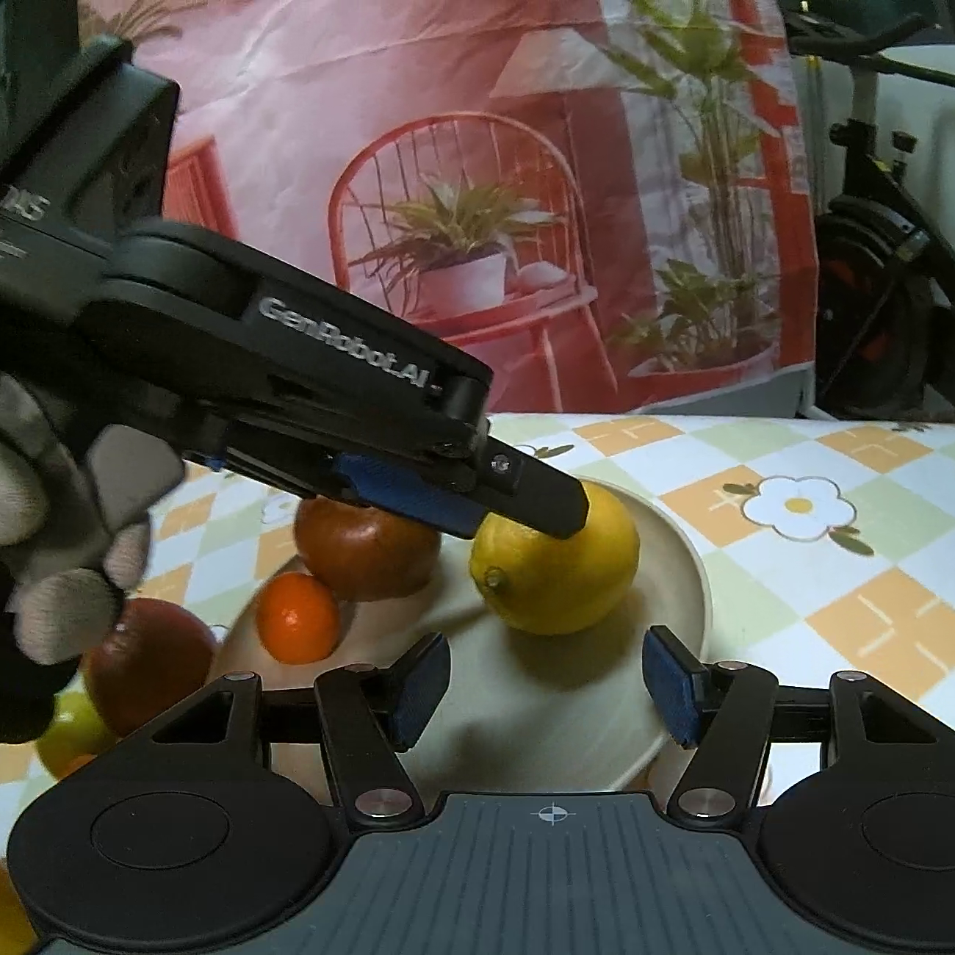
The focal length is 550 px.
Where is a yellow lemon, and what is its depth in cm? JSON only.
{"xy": [544, 585], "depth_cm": 16.8}
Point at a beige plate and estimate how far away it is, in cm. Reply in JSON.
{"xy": [532, 714], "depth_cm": 17.6}
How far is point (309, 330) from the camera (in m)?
0.086
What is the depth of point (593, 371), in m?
0.961
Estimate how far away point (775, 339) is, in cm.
102.8
